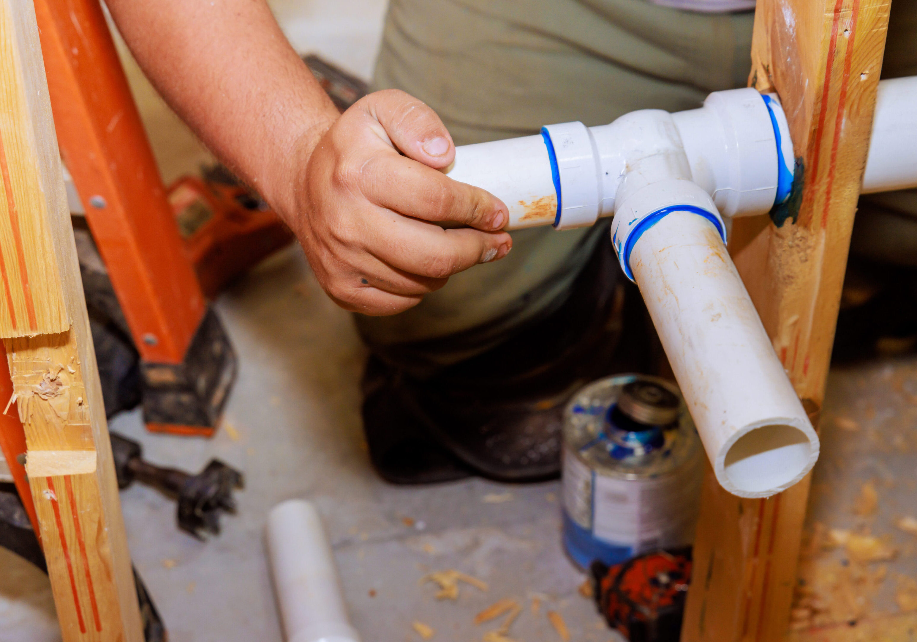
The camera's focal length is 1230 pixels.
> What's the camera's distance to the wood chip @ <451, 582>?
83.1 cm
> depth of the point at <229, 1>
65.8 cm
> How far into the scene is the metal can lid, counting from the camera?
77.0 cm
> So how far away from us is the can of pvc cement in this picture?
76.1 cm
> Quick check: how far is the wood chip @ <451, 582> from the metal can lid @ <648, 403>?
18.6 cm
> Estimate depth: the point at <785, 145>.
53.8 cm
> Find the depth of the point at <735, 466>.
48.7 cm
